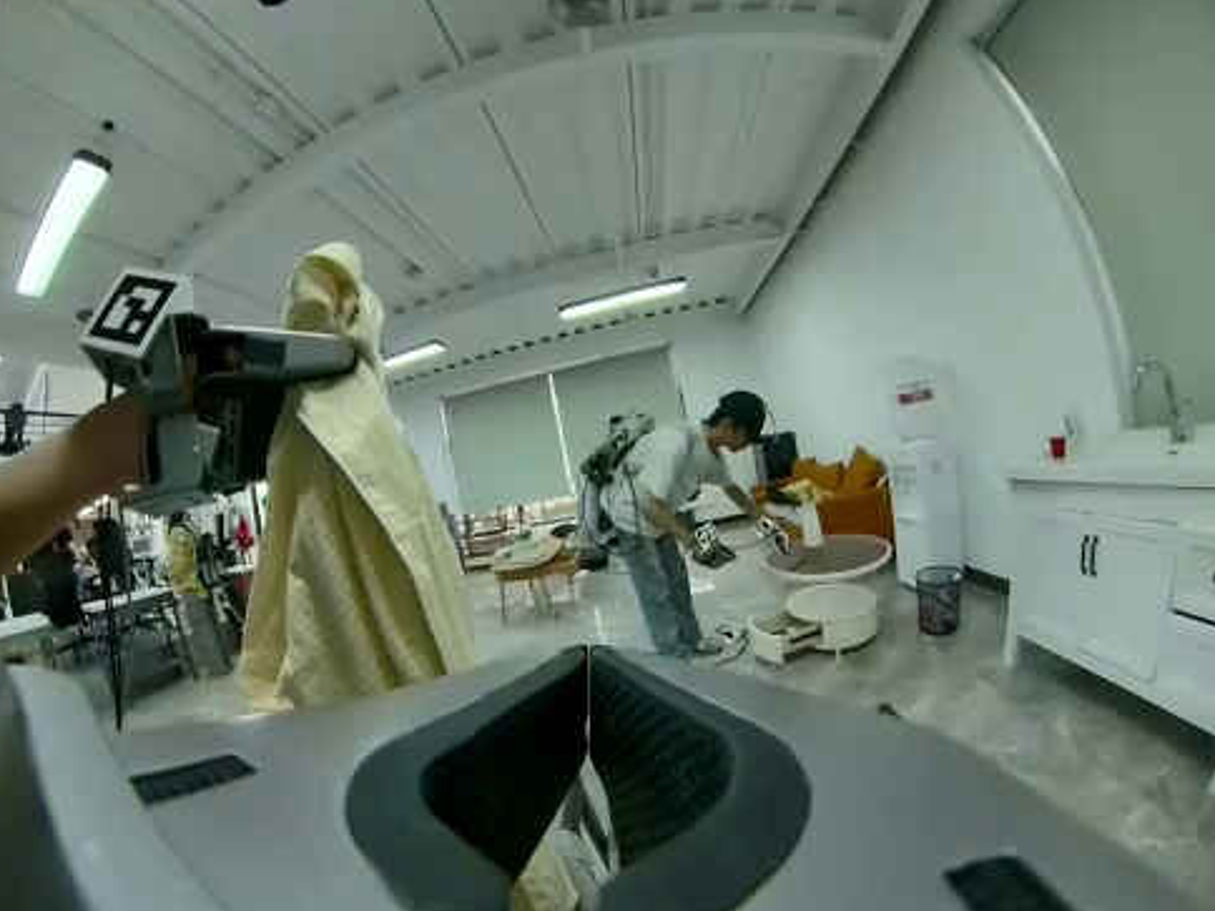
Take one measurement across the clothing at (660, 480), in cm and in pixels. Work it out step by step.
Actual size ≈ 51.6 cm
Edges: (612, 516), (706, 446)
Size in pixels = √((706 − 612)² + (516 − 446)²) = 117 px
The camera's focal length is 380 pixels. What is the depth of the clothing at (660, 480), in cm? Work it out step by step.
Distance = focal length × actual size / size in pixels = 380 × 51.6 / 117 = 167.6 cm
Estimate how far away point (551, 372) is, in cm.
443.9
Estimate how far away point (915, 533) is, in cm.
172.6
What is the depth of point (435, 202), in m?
2.008
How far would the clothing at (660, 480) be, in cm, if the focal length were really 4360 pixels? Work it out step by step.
Distance = focal length × actual size / size in pixels = 4360 × 51.6 / 117 = 1922.9 cm
